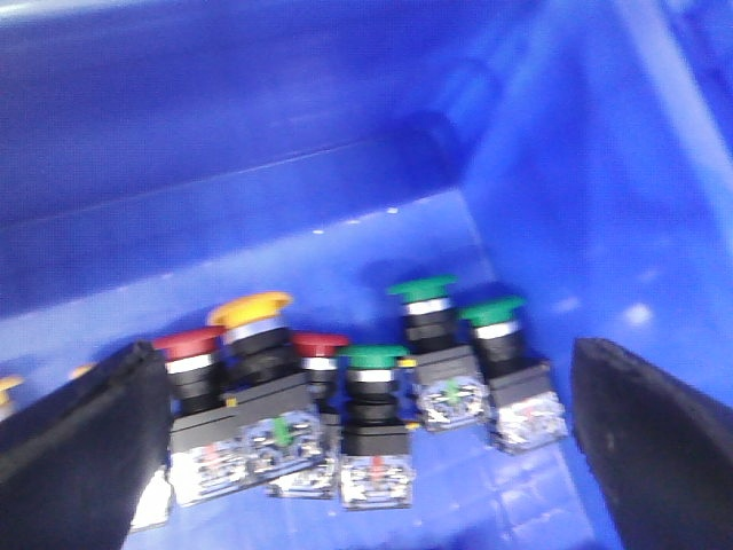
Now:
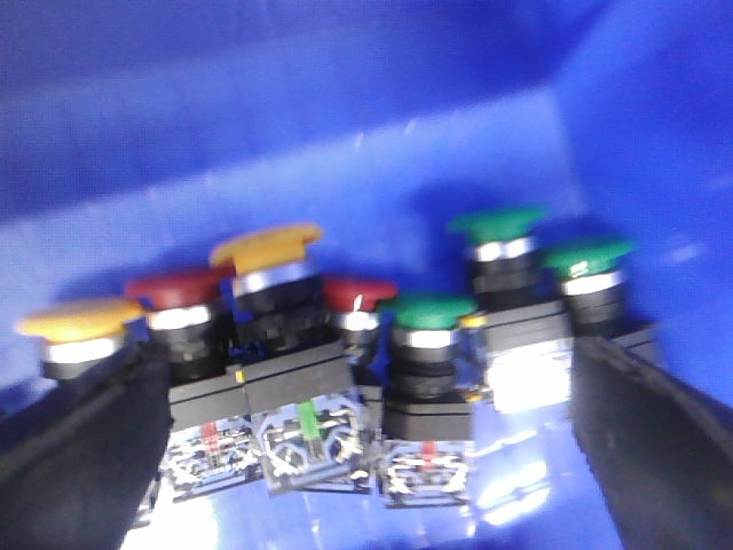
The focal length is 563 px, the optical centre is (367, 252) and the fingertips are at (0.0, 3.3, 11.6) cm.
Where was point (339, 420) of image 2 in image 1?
[303, 431]
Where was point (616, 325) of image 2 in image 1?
[515, 363]
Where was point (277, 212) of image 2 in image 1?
[259, 287]
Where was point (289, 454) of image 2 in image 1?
[267, 456]
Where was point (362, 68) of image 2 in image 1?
[320, 179]
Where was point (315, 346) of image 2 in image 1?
[285, 376]
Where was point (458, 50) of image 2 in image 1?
[391, 161]
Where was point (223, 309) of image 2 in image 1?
[220, 358]
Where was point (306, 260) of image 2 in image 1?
[279, 316]
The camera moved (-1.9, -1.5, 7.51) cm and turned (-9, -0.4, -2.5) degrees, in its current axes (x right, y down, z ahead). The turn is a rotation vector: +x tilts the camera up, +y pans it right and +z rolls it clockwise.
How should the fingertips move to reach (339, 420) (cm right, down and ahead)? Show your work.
Same point in image 1: (303, 431)
Lens distortion: small
With the camera's turn undone = (303, 431) rotated by (9, 0.4, 2.5) degrees = (304, 335)
Shift in y = 335 − 420 = -85 px
Pixels from centre = 335 − 252 = 83 px
Depth = (focal length × move down − pixels from centre × move ahead) ÷ shift = (563 × (-1.5) − 83 × 7.51) ÷ (-85) = (-844.5 − 623.33) ÷ (-85) = -1467.83 ÷ (-85) = 17.3 cm
Right of the camera = (x − centre x) × depth ÷ focal length = (339 − 367) × 17.3 ÷ 563 = -0.9 cm
Down from the camera = (y − centre y) × depth ÷ focal length = (420 − 252) × 17.3 ÷ 563 = 5.2 cm
Offset = (right, down, depth) − fingertips = (-0.9, 5.2, 17.3) − (0.0, 3.3, 11.6) = (-0.9, 1.9, 5.7) cm
Between the fingers? no
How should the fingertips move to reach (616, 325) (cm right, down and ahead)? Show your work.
Same point in image 1: (515, 363)
Lens distortion: small
With the camera's turn undone = (515, 363) rotated by (9, 0.4, 2.5) degrees = (513, 280)
Shift in x = 513 − 616 = -103 px
Pixels from centre = 513 − 367 = 146 px
Depth = (focal length × move right − pixels from centre × move ahead) ÷ shift = (563 × (-1.9) − 146 × 7.51) ÷ (-103) = (-1069.7 − 1096.46) ÷ (-103) = -2166.16 ÷ (-103) = 21.0 cm
Right of the camera = (x − centre x) × depth ÷ focal length = (616 − 367) × 21.0 ÷ 563 = 9.3 cm
Down from the camera = (y − centre y) × depth ÷ focal length = (325 − 252) × 21.0 ÷ 563 = 2.7 cm
Offset = (right, down, depth) − fingertips = (9.3, 2.7, 21.0) − (0.0, 3.3, 11.6) = (9.3, -0.6, 9.4) cm
Between the fingers? no
